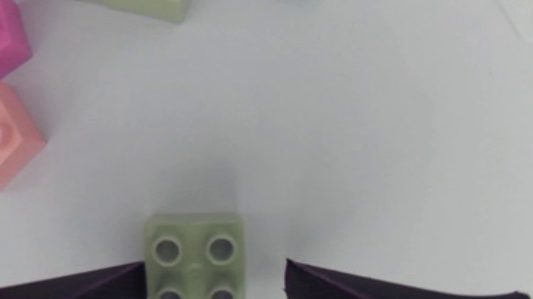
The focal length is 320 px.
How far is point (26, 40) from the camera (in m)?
0.104
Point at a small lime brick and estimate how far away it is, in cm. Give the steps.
Pixel: (195, 265)
Edges: (145, 265), (245, 263)
Apparent size = √((245 - 145)² + (265 - 263)²) = 100 px
Physical size ≈ 3.2 cm
Depth = focal length · physical size / apparent size = 320 · 3.2 / 100 = 10.2 cm
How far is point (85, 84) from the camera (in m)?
0.110
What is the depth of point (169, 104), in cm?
11.2
